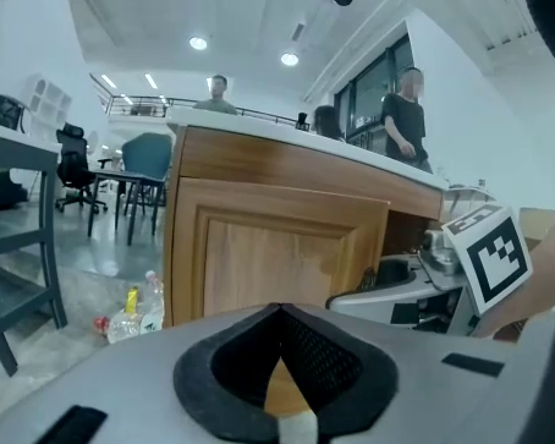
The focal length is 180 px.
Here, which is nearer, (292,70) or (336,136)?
(336,136)

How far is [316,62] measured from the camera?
454.6 cm

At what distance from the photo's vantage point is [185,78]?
193.59 inches

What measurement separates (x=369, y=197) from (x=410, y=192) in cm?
11.6

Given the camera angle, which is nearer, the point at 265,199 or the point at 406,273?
the point at 406,273

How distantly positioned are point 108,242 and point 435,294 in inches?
53.09

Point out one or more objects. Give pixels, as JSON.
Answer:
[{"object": "door panel", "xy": [279, 248]}]

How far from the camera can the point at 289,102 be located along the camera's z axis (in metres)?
5.986

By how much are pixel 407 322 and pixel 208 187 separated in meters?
0.270

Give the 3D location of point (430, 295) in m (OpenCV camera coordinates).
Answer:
(0.126, 0.062, 0.122)

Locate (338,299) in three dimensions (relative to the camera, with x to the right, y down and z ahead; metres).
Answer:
(0.053, 0.068, 0.152)

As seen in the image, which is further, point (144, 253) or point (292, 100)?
point (292, 100)

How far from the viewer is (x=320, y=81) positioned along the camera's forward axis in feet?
16.113

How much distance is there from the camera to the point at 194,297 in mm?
259

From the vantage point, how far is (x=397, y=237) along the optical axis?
489 mm

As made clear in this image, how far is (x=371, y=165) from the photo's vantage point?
0.994ft

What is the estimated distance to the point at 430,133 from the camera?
2.089 m

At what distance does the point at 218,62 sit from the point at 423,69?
19.483ft
